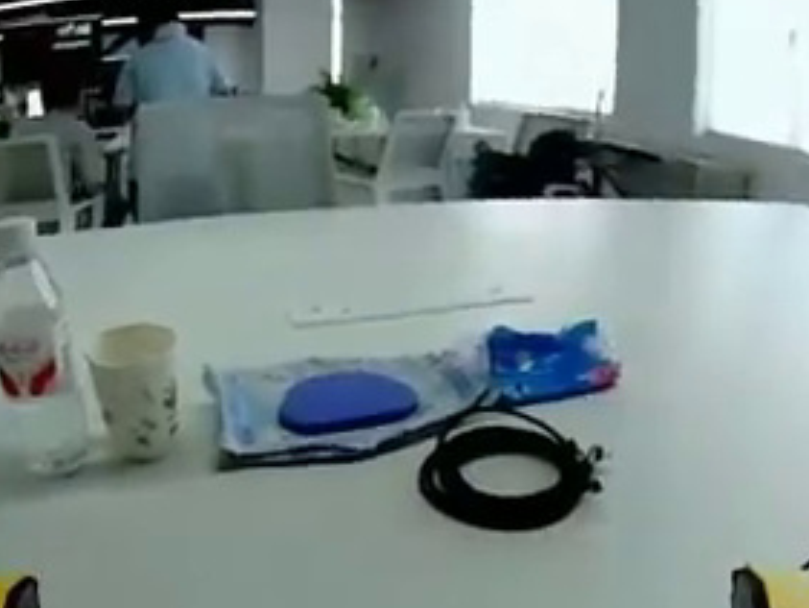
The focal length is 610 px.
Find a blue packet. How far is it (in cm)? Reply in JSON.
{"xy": [534, 364], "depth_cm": 53.1}
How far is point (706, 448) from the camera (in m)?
0.420
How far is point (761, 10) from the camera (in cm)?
214.5
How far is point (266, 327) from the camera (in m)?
0.647
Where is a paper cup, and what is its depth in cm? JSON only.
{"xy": [125, 384], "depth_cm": 37.8}
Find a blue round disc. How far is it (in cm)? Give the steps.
Location: (329, 404)
Edges: (281, 410), (413, 391)
Apparent size = sqrt((413 - 281)^2 + (410 - 391)^2) = 133 px
Real size: about 10.4 cm
Depth = focal length * real size / apparent size = 610 * 10.4 / 133 = 47.7 cm
